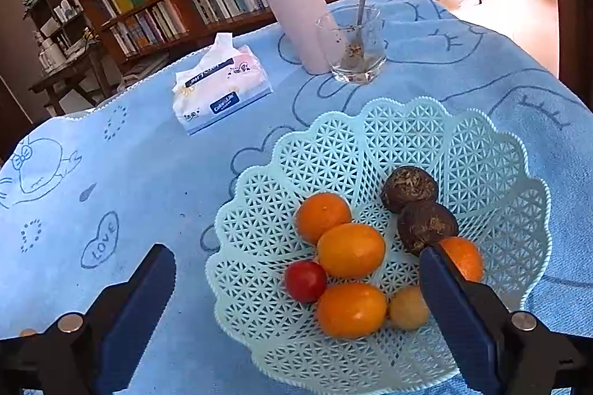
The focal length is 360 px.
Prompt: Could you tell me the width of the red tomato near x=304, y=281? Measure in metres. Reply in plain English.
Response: The red tomato near x=304, y=281 is approximately 0.029 m in width.

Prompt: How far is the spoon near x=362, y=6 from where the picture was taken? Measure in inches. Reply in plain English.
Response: The distance from the camera to the spoon near x=362, y=6 is 15.7 in.

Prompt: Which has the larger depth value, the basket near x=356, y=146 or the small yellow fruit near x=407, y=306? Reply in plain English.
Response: Of the two, the basket near x=356, y=146 and the small yellow fruit near x=407, y=306, the farther is the basket.

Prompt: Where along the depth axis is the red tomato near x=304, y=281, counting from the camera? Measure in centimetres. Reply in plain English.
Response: From the viewpoint of this photo, the red tomato near x=304, y=281 is 22.0 cm away.

